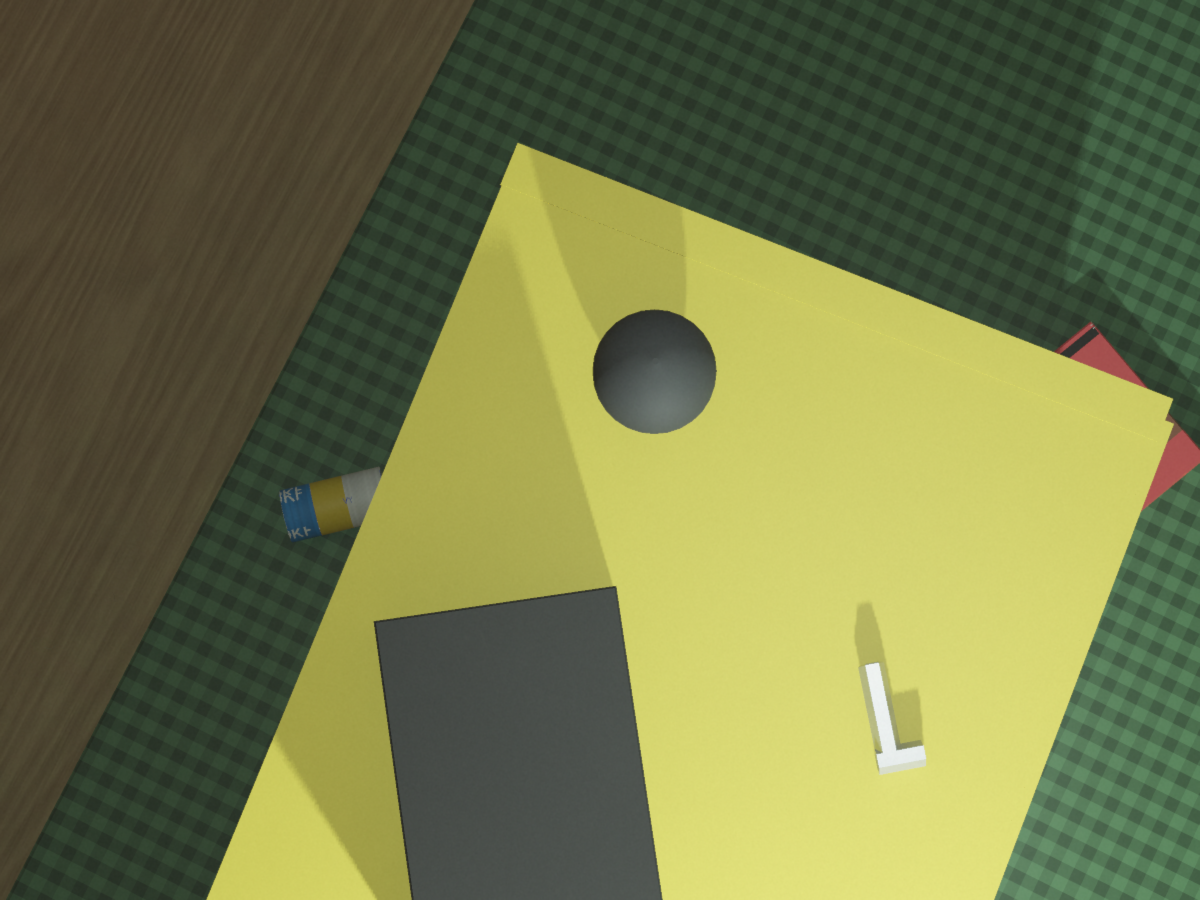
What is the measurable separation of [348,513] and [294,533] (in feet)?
0.091

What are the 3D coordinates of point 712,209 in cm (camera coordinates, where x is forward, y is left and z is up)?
(154.3, -5.6, 11.9)

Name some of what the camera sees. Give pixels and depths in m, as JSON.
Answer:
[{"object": "battery", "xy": [328, 504], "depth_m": 1.496}]

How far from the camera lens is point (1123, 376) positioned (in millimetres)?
1502

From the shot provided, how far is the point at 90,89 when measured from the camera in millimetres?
2172

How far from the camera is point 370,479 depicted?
59.04 inches

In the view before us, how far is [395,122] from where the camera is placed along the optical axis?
2.169 metres

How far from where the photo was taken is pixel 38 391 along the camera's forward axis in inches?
84.34

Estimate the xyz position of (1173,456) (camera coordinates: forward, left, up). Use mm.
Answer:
(1496, -275, -3)

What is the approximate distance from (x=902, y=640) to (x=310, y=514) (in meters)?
0.454

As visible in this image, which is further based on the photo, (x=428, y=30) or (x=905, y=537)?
(x=428, y=30)

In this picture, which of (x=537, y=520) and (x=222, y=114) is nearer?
(x=537, y=520)

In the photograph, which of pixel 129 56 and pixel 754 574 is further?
pixel 129 56

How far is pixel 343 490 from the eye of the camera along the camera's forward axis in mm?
1498

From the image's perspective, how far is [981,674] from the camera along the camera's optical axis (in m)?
1.115

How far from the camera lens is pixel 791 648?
43.97 inches

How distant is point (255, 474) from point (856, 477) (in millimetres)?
477

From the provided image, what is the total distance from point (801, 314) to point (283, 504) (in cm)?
43.4
